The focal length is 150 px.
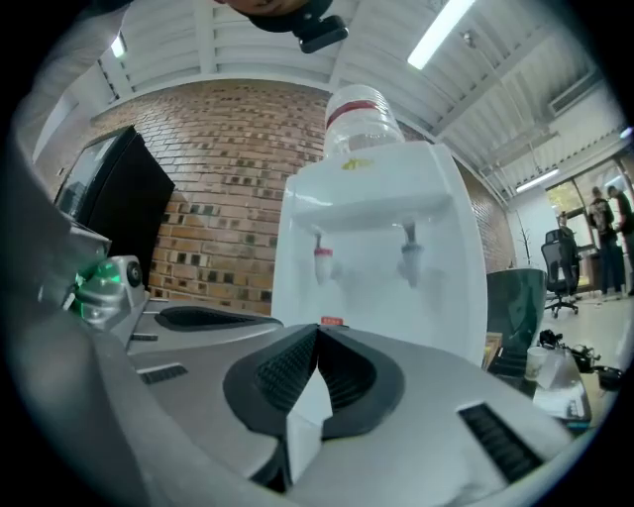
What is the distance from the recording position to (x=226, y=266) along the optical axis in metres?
0.574

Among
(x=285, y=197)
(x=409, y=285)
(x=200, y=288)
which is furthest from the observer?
(x=200, y=288)

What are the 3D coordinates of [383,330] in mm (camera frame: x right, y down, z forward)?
(89, 108, 176)

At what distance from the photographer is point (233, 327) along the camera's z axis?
0.082 m

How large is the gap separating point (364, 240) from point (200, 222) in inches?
28.08

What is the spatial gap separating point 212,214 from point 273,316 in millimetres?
627

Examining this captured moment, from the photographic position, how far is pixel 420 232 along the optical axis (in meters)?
0.179

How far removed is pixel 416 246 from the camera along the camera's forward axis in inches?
5.50

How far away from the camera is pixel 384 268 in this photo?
0.194 metres

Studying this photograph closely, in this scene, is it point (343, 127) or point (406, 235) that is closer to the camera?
point (406, 235)

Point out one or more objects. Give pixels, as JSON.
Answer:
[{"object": "cup", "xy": [540, 361]}]

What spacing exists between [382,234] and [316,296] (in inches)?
5.39

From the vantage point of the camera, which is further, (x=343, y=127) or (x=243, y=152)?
(x=243, y=152)

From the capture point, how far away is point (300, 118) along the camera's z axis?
0.868 meters

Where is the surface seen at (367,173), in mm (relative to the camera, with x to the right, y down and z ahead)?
(74, -113, 201)

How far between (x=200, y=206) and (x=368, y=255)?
2.512ft

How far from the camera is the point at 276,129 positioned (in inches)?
31.23

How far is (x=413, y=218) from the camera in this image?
184 mm
